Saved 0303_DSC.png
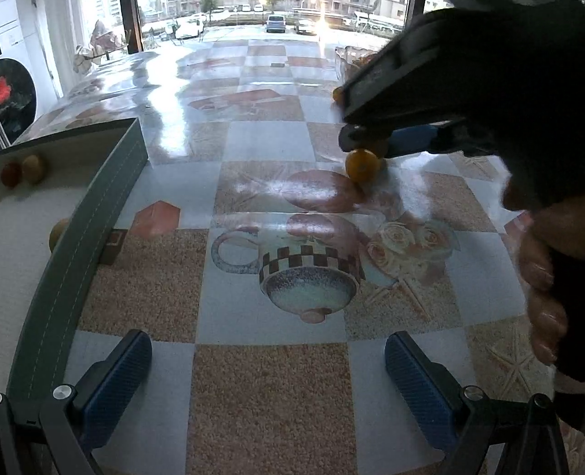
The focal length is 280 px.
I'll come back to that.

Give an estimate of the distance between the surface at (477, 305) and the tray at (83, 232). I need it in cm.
21.3
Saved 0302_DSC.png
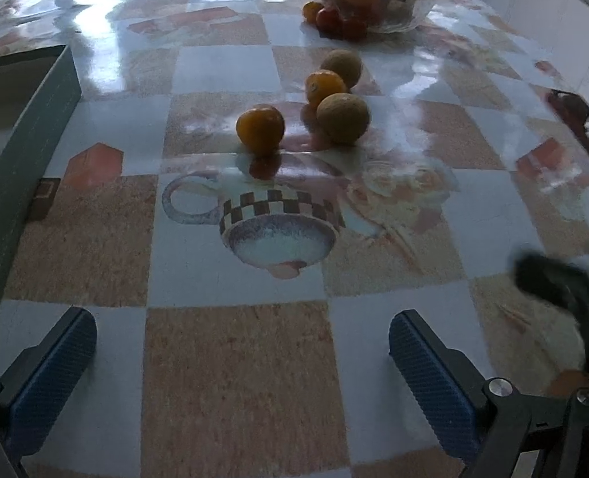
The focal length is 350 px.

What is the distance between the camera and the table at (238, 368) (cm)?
11.3
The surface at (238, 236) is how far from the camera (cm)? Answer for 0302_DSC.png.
14.1
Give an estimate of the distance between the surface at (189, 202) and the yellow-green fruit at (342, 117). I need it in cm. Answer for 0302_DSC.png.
8.4
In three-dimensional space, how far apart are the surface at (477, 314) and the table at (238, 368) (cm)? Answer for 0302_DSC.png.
10.2
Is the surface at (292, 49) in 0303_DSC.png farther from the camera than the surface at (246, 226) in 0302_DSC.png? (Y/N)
Y
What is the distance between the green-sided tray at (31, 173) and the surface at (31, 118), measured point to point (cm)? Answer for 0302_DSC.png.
2.6
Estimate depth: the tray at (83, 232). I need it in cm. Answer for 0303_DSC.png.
11.1
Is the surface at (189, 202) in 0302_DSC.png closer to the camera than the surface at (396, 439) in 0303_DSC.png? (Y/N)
N
